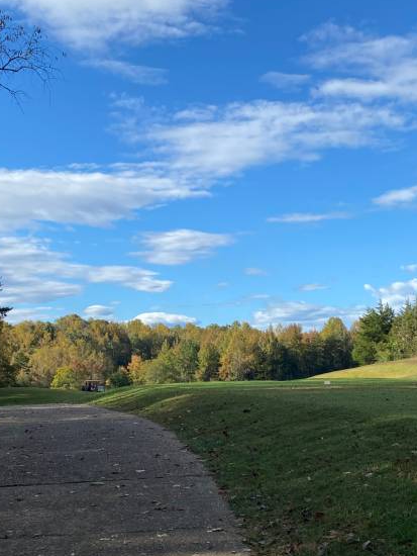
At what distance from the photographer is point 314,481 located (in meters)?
7.80

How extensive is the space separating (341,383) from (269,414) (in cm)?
1528

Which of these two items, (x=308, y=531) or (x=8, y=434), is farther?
(x=8, y=434)

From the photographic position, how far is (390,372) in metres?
53.7

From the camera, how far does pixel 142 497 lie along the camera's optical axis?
8159mm

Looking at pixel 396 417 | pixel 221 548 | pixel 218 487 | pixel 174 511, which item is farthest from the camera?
pixel 396 417

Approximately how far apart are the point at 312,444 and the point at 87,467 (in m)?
4.11

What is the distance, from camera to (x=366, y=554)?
208 inches

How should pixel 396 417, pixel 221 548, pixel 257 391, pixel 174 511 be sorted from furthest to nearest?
pixel 257 391, pixel 396 417, pixel 174 511, pixel 221 548

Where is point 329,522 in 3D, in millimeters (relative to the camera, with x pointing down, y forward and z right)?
(2641, 6294, 1312)

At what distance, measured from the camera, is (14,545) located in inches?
244

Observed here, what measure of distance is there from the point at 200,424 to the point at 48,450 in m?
4.43

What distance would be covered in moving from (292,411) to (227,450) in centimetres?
258

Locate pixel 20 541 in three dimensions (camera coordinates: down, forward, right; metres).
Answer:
(2.87, 6.32, -2.05)

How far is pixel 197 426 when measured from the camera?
15.6 metres

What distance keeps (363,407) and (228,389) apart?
1343 centimetres

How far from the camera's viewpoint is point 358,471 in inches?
300

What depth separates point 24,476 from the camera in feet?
32.8

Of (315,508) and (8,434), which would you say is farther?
(8,434)

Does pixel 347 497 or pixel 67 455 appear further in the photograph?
pixel 67 455

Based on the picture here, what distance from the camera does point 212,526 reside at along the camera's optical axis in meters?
6.70

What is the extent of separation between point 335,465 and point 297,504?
1.31 m

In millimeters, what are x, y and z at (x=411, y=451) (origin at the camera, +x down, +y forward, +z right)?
(2360, 7933, 2764)
